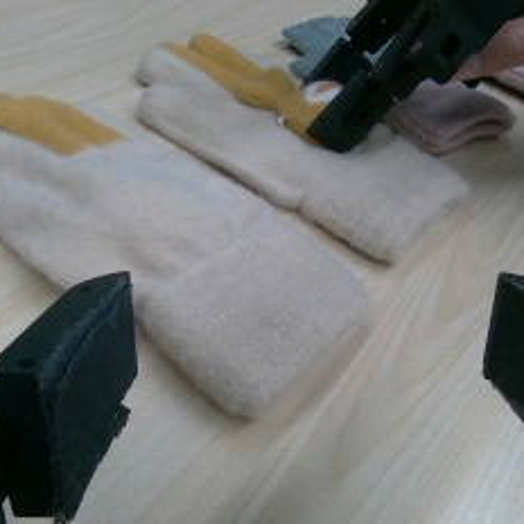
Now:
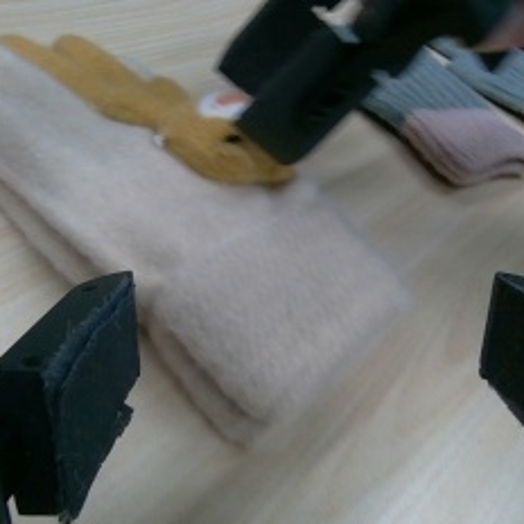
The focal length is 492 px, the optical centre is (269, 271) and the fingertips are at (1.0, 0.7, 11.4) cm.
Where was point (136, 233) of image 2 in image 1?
[131, 245]
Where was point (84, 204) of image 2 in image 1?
[78, 233]
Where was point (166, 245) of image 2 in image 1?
[157, 255]
